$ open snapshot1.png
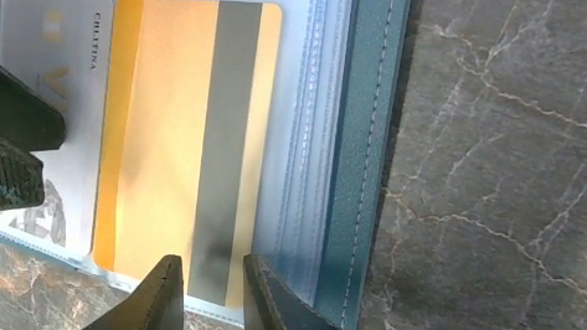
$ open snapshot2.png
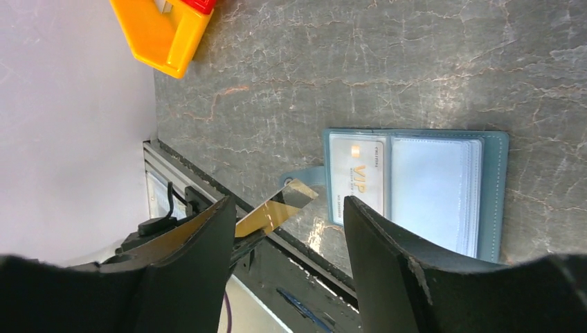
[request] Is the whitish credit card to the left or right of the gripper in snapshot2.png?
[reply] right
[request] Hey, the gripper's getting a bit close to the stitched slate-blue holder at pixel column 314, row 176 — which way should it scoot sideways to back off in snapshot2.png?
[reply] left
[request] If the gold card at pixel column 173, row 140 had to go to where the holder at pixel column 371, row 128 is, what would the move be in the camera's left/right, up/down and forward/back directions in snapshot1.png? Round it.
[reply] right 5 cm, up 0 cm and back 2 cm
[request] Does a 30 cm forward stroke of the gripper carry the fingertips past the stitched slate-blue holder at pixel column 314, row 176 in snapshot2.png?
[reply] yep
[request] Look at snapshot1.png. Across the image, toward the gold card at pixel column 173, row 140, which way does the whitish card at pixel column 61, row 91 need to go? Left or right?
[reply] right
